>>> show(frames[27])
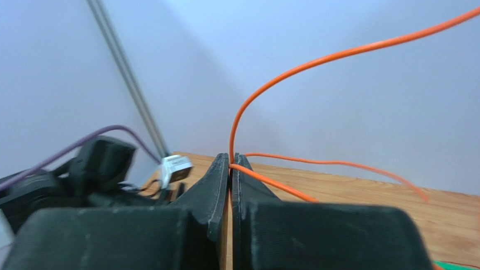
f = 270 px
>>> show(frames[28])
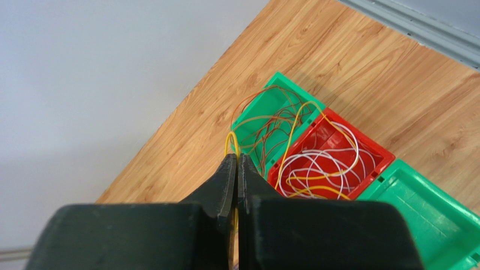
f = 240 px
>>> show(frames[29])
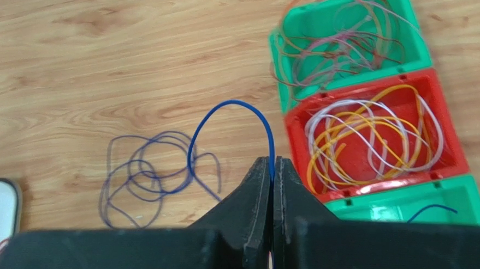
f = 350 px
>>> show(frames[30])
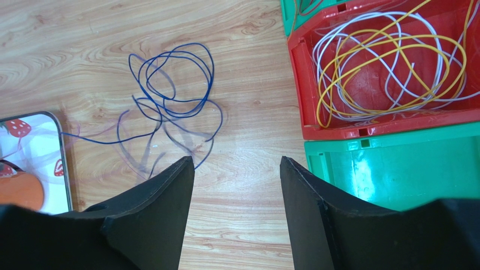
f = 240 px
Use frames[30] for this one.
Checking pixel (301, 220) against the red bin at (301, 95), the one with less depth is pixel (301, 220).
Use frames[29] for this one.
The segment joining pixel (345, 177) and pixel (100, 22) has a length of 0.489 meters.
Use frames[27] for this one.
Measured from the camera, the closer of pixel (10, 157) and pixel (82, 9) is pixel (10, 157).
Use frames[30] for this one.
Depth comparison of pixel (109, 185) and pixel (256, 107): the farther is pixel (109, 185).
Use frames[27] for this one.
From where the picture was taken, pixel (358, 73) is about 0.573 meters away.
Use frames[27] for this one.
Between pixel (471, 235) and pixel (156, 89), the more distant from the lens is pixel (156, 89).
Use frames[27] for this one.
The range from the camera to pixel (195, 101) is 0.826 meters.
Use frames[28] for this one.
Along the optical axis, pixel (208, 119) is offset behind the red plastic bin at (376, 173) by 0.303 meters.
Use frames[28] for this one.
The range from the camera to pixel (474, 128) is 0.335 meters.
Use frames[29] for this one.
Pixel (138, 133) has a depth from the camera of 0.543 meters.
